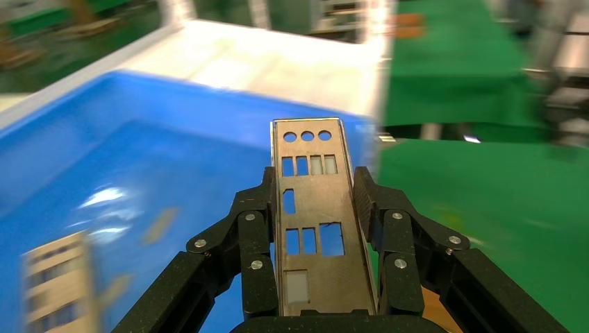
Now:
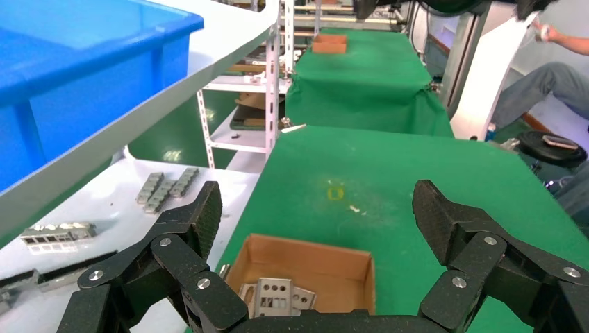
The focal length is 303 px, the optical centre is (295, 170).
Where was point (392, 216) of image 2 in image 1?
[519, 250]
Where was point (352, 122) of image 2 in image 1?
[436, 114]
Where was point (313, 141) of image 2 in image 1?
[416, 158]
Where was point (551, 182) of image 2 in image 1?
out of view
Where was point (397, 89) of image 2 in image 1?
[489, 77]
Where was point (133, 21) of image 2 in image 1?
hidden
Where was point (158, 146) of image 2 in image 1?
hidden
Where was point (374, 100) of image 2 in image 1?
[461, 91]
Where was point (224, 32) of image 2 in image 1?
[351, 88]
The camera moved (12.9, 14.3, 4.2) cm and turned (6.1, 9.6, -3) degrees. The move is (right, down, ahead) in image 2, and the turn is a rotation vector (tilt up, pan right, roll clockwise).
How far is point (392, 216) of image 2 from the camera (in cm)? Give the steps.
Same point in image 1: (519, 250)
Lens distortion: small
Corrected for the turn = (519, 250) rotated by (-6.1, -9.6, 3) degrees = (450, 285)
Parallax in y = 285 - 216 = 69 px
Pixels from centre = 285 - 170 = 115 px
Depth = (focal length · move down - pixels from centre · move ahead) / parallax = (303 · 14.3 - 115 · 4.2) / 69 = (4332.9 - 483) / 69 = 3849.9 / 69 = 55.8 cm
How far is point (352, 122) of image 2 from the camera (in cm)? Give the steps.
Same point in image 1: (436, 114)
Lens distortion: small
Corrected for the turn = (436, 114) rotated by (-6.1, -9.6, 3) degrees = (379, 155)
Parallax in y = 155 - 122 = 33 px
Pixels from centre = 155 - 170 = -15 px
Depth = (focal length · move down - pixels from centre · move ahead) / parallax = (303 · 14.3 - (-15) · 4.2) / 33 = (4332.9 - (-63)) / 33 = 4395.9 / 33 = 133.2 cm
